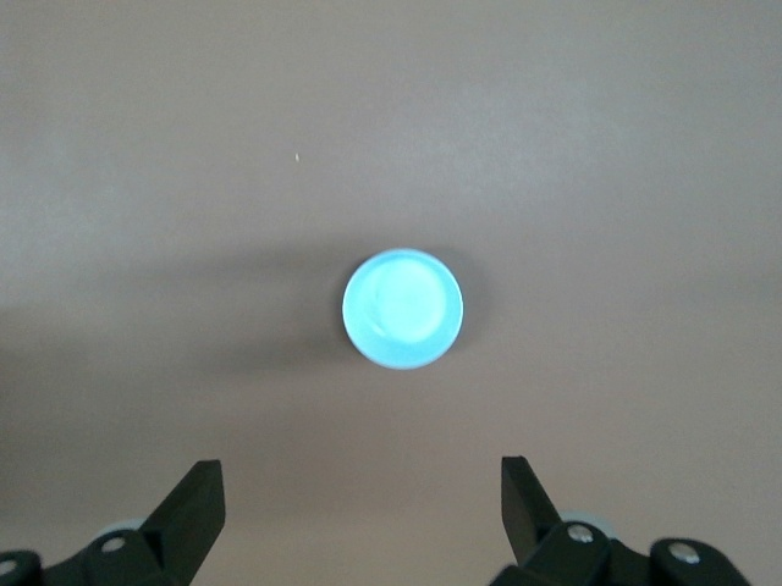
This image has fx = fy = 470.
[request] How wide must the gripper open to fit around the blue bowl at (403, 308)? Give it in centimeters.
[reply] 12
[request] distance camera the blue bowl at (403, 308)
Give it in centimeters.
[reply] 50
